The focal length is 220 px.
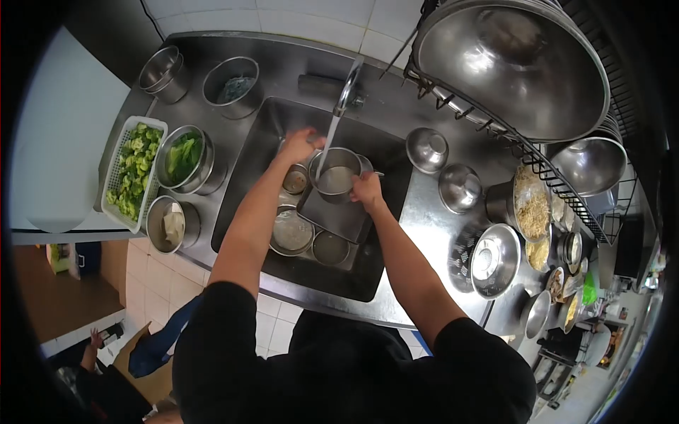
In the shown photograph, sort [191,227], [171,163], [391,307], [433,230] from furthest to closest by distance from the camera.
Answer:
[433,230] > [391,307] > [191,227] > [171,163]

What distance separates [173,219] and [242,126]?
357 millimetres

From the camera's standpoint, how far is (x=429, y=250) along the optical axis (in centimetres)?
78.8

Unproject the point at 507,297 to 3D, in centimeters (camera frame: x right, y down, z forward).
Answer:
(67.2, 37.9, 64.0)

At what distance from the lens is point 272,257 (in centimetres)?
75.7

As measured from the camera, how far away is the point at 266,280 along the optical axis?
558mm

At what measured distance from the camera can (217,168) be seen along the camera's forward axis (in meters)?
0.551

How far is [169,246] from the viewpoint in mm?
502

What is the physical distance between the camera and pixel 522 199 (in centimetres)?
47.5

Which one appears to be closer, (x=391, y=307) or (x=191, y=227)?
(x=191, y=227)

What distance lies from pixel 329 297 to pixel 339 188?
357 millimetres

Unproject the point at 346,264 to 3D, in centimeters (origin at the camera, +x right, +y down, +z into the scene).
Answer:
(1.4, 25.4, 90.3)

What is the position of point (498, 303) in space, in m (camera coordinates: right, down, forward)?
(0.620, 0.396, 0.635)

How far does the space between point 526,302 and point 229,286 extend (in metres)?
1.086

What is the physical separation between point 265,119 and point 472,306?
38.41 inches

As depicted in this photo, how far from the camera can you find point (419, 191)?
0.635m

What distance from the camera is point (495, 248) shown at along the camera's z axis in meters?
0.654

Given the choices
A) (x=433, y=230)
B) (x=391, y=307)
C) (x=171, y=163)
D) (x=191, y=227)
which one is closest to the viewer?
(x=171, y=163)

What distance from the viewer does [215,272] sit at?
28.0 cm

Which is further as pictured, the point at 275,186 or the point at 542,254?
the point at 542,254

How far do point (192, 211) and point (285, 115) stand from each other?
489 millimetres

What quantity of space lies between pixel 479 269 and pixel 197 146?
3.226ft

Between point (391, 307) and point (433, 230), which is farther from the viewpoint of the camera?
point (433, 230)
